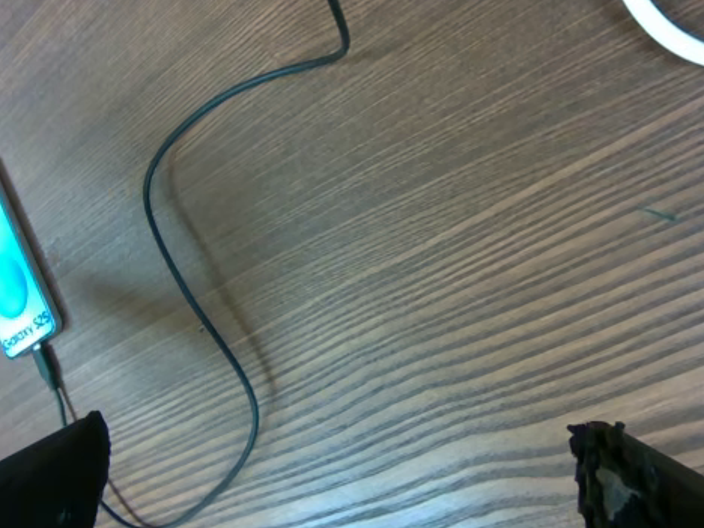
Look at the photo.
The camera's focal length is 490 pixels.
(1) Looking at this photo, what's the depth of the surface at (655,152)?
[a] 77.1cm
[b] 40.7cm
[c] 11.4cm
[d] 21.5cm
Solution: [d]
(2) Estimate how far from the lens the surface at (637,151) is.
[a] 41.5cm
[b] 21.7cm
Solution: [b]
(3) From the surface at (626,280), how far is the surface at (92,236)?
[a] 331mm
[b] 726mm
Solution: [a]
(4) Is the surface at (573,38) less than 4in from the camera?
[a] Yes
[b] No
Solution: [b]
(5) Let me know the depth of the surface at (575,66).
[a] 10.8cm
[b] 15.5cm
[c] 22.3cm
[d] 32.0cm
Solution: [c]
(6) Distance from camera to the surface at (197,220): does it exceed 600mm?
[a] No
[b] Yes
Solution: [a]
